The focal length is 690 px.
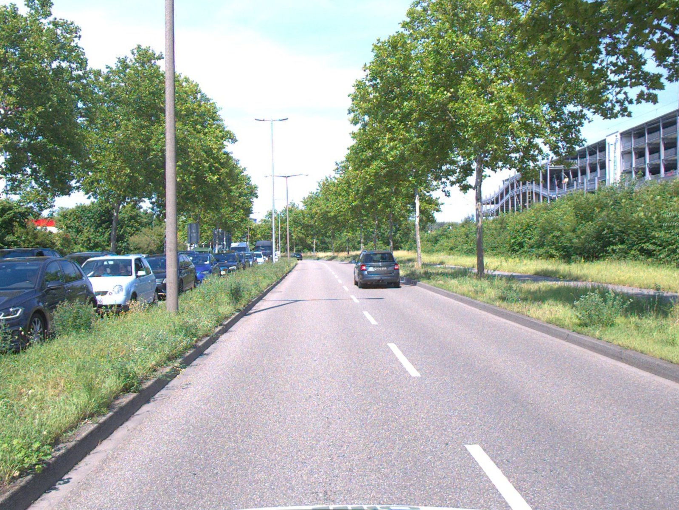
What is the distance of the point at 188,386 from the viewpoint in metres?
7.67

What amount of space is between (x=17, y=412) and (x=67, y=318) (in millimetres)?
4801

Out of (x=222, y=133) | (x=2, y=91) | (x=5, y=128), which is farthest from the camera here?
(x=222, y=133)

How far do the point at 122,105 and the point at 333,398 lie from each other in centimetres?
3458

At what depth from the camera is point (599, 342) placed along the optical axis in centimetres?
1043

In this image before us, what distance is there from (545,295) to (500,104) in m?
6.66

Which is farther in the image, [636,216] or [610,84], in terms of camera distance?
[636,216]

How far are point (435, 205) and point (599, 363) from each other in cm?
4793

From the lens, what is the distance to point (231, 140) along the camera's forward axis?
55619 mm

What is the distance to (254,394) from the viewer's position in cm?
727

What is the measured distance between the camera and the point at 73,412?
17.5ft

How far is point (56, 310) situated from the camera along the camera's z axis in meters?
10.1

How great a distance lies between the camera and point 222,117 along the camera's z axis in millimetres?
55348

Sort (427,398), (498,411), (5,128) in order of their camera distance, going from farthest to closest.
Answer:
(5,128)
(427,398)
(498,411)

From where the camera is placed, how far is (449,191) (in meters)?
42.7

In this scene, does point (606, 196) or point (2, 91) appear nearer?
point (2, 91)

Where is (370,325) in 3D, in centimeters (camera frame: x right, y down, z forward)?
(60, 133, 1348)

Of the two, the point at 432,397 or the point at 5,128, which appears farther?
the point at 5,128

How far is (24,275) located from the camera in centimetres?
1266

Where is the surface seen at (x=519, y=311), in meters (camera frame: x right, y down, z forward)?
(3.81, 1.13, 14.61)

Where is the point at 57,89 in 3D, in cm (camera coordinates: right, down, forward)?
(-1004, -558, 2421)

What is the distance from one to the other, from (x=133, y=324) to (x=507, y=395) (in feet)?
19.9

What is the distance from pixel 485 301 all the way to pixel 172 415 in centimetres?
1214
